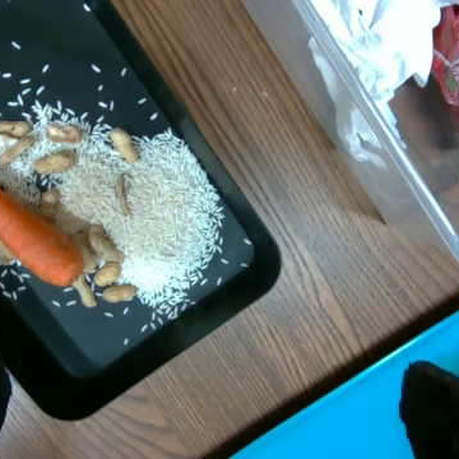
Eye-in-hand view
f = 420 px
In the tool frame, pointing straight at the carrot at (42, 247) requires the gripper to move down.
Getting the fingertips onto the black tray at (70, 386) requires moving 10.0 centimetres to the left, 16.3 centimetres down and 15.0 centimetres forward.
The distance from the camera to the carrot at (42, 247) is 26.2 centimetres.
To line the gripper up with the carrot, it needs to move 10.4 centimetres to the left.
